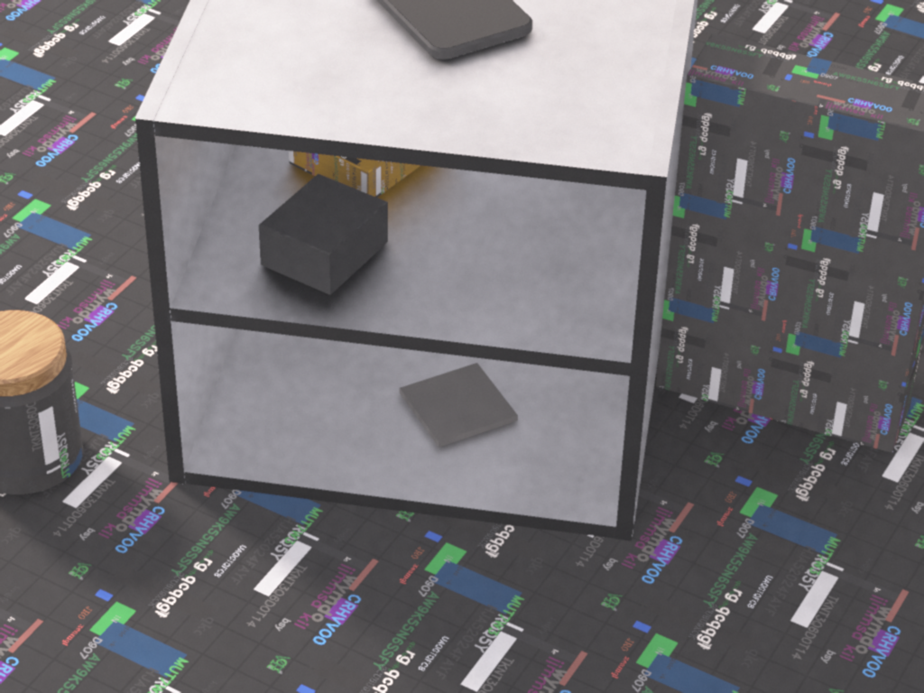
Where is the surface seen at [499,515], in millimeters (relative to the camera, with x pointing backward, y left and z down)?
(-1528, -25, 115)

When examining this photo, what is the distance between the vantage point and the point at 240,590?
1483 millimetres

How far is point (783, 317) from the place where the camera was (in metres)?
1.55

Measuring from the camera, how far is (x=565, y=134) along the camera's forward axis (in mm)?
1353

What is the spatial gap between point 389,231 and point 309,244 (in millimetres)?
85

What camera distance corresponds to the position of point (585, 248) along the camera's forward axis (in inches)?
59.33

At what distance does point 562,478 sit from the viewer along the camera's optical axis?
1551 mm

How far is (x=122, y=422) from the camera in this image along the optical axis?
1602mm

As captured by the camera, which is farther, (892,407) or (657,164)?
(892,407)

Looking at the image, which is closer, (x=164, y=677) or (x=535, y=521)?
(x=164, y=677)

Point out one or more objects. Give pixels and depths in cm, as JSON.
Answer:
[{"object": "box", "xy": [323, 234], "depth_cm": 145.7}]

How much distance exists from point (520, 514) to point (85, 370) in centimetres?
35.0

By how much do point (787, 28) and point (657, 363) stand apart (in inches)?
18.75

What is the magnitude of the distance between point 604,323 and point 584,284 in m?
0.04

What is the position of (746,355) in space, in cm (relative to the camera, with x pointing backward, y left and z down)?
(-158.9, -20.1, 0.7)

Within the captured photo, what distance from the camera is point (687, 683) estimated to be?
1429 millimetres

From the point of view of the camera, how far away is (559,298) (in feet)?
4.81

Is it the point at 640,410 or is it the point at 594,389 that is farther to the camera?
the point at 594,389
